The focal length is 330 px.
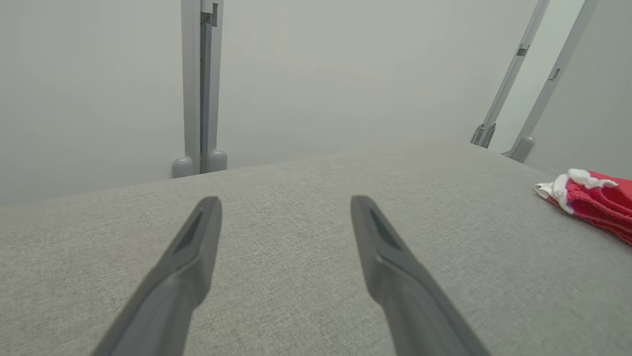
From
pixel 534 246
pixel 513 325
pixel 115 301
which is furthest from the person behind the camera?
pixel 534 246

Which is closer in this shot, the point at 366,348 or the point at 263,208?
the point at 366,348

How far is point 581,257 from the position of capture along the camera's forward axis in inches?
12.04

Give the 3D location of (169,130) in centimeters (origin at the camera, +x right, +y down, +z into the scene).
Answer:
(-25.9, -8.4, 56.1)

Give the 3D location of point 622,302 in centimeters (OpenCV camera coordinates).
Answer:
(24.1, 9.8, 26.1)

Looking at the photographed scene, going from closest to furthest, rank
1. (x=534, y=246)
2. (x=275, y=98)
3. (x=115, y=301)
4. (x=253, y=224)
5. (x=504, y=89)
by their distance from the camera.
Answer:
(x=115, y=301) → (x=253, y=224) → (x=534, y=246) → (x=275, y=98) → (x=504, y=89)

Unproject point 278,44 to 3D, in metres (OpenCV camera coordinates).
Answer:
(-0.070, -0.249, 0.610)

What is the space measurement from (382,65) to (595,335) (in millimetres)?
670

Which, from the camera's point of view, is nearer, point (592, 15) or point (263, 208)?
point (263, 208)

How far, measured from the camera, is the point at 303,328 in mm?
186

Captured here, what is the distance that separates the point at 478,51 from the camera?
95.9 cm

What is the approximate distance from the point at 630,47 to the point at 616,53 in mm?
31

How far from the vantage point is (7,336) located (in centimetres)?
14.7

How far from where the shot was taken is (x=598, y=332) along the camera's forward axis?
0.745 ft

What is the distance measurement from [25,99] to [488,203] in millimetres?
606

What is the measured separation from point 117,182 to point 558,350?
61.2 centimetres

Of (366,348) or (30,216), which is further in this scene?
(30,216)

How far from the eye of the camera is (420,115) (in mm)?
960

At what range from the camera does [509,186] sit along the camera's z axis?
1.392 feet

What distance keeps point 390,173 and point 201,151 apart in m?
0.40

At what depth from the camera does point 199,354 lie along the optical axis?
0.525 ft

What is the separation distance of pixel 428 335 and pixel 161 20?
550mm

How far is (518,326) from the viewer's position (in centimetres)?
21.7
